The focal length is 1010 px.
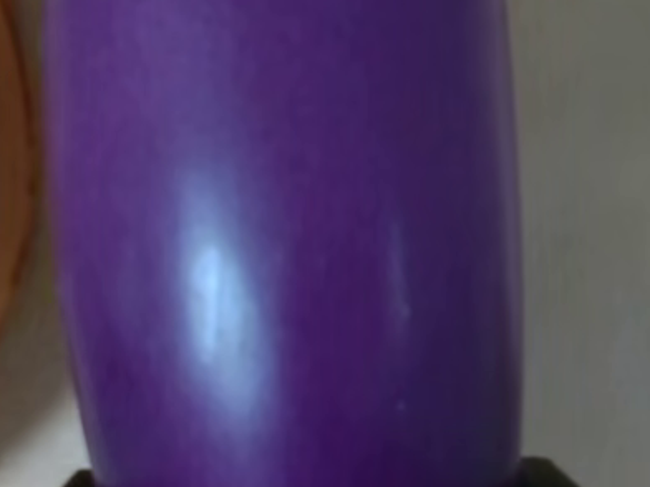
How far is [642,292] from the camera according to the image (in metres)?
0.180

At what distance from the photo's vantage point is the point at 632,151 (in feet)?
0.583

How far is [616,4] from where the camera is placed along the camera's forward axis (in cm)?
17.5

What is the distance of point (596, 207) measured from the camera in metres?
0.179

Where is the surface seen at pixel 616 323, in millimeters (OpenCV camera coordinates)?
(51, 14, 181)

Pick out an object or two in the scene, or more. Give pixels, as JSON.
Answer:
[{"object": "eggplant", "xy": [281, 242]}]

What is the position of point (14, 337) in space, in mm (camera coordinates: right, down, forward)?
(-58, 17, 186)

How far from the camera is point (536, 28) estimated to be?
0.579 feet

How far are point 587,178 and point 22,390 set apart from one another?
110mm

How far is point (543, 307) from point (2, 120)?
97 mm

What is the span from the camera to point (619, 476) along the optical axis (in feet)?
0.603

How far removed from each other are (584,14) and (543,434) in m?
0.074

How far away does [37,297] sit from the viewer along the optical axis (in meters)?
0.185

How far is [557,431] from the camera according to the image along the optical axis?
0.183 meters
